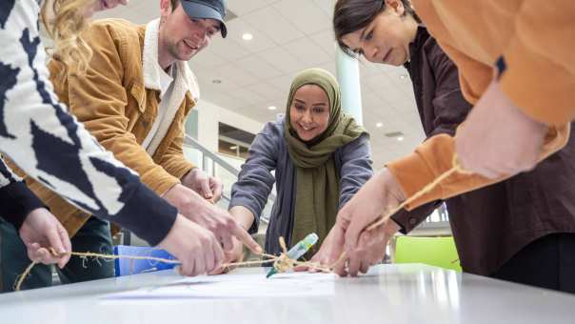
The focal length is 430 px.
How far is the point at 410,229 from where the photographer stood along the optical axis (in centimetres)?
88

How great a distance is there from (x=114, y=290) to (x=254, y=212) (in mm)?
735

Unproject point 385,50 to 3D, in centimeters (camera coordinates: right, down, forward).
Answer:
(26, -29, 115)

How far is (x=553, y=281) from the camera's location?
29.3 inches

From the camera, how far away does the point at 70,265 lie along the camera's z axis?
124 centimetres

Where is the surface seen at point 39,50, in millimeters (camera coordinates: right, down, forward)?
(-334, -150, 585)

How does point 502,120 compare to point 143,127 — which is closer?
point 502,120

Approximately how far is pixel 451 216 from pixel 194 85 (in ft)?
3.18

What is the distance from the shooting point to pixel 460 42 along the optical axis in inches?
19.5

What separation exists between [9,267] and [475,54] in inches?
45.2

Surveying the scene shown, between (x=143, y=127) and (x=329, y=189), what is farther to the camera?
(x=329, y=189)

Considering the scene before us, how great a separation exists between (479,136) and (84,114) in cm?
89

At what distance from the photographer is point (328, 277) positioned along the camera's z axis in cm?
95

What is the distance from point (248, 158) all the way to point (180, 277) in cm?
66

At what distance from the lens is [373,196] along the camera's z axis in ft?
2.33

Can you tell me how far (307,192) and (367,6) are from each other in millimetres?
708

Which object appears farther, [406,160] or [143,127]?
[143,127]

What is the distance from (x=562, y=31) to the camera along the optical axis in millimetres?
305

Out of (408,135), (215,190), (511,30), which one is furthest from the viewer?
(408,135)

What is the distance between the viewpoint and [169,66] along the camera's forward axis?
1.40 meters

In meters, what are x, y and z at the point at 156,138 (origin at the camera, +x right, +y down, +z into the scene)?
(-0.41, -0.07, 1.35)

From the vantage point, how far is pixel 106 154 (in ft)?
1.98

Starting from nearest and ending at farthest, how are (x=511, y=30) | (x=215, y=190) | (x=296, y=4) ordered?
(x=511, y=30), (x=215, y=190), (x=296, y=4)
